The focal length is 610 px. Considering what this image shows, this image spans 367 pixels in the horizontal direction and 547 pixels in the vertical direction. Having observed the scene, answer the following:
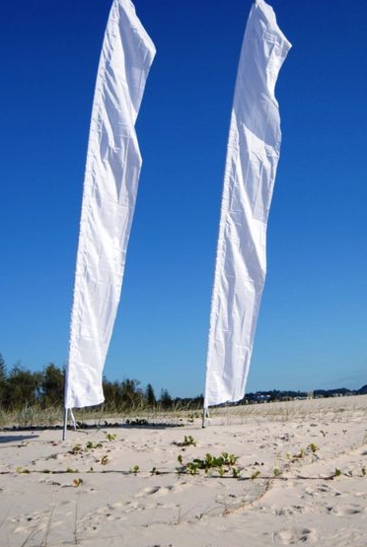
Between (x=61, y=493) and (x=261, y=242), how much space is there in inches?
322

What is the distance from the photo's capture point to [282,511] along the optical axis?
227 inches

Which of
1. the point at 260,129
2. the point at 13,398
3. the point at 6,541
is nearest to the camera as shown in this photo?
the point at 6,541

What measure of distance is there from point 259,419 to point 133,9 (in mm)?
9921

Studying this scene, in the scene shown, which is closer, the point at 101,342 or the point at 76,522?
the point at 76,522

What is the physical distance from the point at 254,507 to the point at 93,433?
6.25 meters

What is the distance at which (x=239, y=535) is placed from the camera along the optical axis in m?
5.00

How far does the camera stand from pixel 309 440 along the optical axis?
34.1 ft

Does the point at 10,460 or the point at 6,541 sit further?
the point at 10,460

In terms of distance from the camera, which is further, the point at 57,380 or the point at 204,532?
the point at 57,380

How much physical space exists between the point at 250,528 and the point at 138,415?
11.9 metres

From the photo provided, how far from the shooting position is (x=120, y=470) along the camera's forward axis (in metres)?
8.03

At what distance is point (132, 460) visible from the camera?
28.6ft

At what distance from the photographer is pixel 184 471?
25.3ft

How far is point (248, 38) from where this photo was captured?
14.6 m

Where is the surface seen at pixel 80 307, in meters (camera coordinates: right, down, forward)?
(-1.96, 0.64, 11.57)

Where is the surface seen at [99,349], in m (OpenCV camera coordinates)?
(-1.63, 1.47, 11.81)

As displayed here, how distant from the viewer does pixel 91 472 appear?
787 centimetres

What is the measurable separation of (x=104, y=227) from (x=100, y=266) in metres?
0.80

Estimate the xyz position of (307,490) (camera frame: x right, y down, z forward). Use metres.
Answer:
(1.34, 2.35, 6.58)

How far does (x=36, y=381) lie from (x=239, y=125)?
15.3 meters

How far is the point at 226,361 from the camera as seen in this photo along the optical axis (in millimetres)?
13106

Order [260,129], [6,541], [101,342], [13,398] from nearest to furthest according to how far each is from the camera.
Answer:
[6,541]
[101,342]
[260,129]
[13,398]
